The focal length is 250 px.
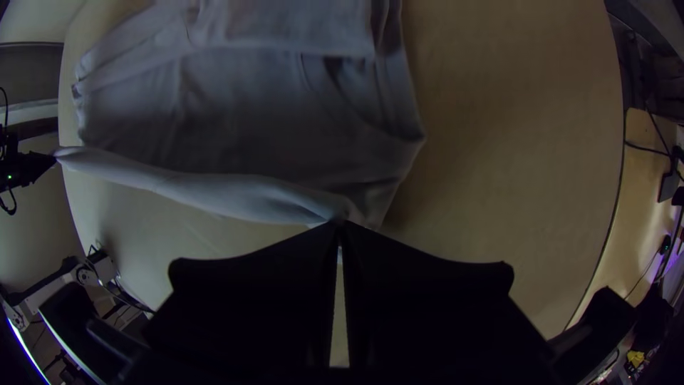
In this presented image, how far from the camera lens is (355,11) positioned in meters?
0.161

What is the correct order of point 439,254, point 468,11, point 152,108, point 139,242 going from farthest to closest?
point 139,242 > point 152,108 > point 439,254 > point 468,11

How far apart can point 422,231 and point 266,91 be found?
188 millimetres

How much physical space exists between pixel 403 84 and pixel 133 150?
0.337m

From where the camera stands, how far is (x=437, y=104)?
0.185 meters

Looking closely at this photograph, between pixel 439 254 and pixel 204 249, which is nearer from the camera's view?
pixel 439 254

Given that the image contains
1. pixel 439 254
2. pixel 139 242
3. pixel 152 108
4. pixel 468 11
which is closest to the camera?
pixel 468 11

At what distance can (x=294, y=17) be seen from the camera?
17.5 centimetres

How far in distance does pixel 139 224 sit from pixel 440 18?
46.8cm

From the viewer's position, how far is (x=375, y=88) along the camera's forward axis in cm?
19.0

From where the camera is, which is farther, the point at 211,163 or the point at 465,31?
the point at 211,163

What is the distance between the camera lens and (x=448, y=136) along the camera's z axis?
0.188 m

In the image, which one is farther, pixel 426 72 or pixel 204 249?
pixel 204 249

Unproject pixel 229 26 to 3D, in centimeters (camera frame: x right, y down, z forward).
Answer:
(-10.3, -12.7, 18.6)

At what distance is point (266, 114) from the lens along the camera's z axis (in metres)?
0.208

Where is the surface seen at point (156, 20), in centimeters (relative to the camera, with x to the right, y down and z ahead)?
(-23.7, -18.3, 20.7)

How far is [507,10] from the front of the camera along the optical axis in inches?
6.07

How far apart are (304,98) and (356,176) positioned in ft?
0.258

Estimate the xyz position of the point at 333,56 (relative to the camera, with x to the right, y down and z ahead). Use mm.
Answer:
(-6, -88, 190)

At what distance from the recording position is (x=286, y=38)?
180 mm

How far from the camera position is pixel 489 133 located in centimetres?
18.1

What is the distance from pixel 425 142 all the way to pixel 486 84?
76mm

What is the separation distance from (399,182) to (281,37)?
0.509 ft
